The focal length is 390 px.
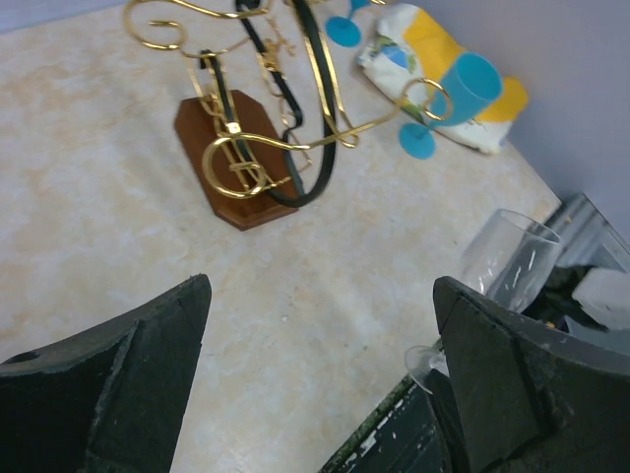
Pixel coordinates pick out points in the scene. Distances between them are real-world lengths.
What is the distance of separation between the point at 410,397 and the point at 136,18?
0.693 meters

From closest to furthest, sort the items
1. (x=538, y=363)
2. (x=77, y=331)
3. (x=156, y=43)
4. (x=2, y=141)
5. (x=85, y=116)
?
(x=538, y=363) < (x=77, y=331) < (x=2, y=141) < (x=85, y=116) < (x=156, y=43)

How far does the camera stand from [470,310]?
0.369 ft

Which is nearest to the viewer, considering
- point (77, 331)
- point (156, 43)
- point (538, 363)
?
point (538, 363)

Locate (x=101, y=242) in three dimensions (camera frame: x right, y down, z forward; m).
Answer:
(-0.264, 0.007, 0.462)

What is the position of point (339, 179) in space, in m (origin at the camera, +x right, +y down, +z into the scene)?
(0.030, -0.090, 0.605)

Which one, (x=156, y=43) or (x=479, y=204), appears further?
(x=479, y=204)

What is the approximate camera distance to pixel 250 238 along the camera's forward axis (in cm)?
52.4

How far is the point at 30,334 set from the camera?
0.407 m

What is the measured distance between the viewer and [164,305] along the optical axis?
11.2cm

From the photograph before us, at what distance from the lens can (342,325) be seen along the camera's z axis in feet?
1.715

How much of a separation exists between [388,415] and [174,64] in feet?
1.940

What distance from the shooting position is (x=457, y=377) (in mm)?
124

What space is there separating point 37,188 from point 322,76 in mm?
382

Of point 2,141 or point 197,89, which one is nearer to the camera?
point 2,141

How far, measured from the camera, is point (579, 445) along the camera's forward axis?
0.219 feet

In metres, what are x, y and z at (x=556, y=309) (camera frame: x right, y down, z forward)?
(0.341, 0.105, 0.549)

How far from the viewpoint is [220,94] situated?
20.11 inches

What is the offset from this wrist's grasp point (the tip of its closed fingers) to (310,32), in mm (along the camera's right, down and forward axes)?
(-8, -180, 151)

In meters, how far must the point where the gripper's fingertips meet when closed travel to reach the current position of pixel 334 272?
0.399

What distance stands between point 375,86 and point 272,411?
56.5 cm

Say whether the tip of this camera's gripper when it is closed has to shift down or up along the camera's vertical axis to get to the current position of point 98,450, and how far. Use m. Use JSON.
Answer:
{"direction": "down", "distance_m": 0.024}

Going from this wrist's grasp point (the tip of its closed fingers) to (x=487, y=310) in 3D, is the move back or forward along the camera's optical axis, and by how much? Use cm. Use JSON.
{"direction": "back", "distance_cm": 4.4}

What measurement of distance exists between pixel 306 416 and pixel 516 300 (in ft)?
0.942

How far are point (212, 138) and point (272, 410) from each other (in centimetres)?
37.0

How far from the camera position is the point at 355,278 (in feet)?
1.816

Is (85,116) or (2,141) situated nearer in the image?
(2,141)
